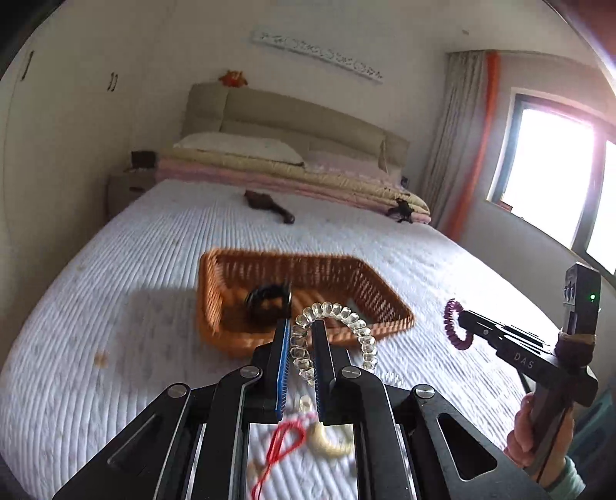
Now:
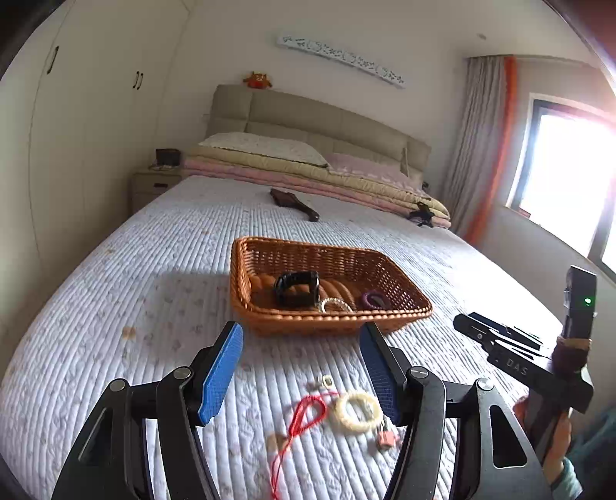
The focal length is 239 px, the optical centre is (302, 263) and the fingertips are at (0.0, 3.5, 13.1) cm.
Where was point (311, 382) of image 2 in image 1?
[288, 406]
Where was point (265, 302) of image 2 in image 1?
[236, 319]
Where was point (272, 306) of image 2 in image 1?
[242, 325]
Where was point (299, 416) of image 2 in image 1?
[277, 443]
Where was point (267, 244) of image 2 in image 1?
[237, 257]
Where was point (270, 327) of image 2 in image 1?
[241, 349]
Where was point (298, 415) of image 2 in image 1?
[276, 441]
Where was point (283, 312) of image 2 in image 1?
[252, 337]
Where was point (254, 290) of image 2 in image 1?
[225, 306]
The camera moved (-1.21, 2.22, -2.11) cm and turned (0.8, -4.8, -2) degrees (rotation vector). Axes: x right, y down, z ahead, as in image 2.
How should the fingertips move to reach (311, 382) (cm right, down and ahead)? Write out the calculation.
Same point in image 1: (288, 406)
Lens distortion: too large to triangulate
Depth ≈ 24.1 cm
Right of the camera ≈ 0.9 cm
Down from the camera ≈ 13.3 cm
Offset = (right, down, depth) - fingertips = (0.9, 13.3, 24.1) - (0.0, 3.5, 13.1) = (0.9, 9.8, 11.0) cm
Between the fingers? no
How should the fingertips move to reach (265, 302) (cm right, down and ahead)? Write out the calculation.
Same point in image 1: (236, 319)
Lens distortion: too large to triangulate
Depth ≈ 32.3 cm
Right of the camera ≈ -5.2 cm
Down from the camera ≈ 5.4 cm
Offset = (right, down, depth) - fingertips = (-5.2, 5.4, 32.3) - (0.0, 3.5, 13.1) = (-5.2, 1.9, 19.2) cm
Between the fingers? no
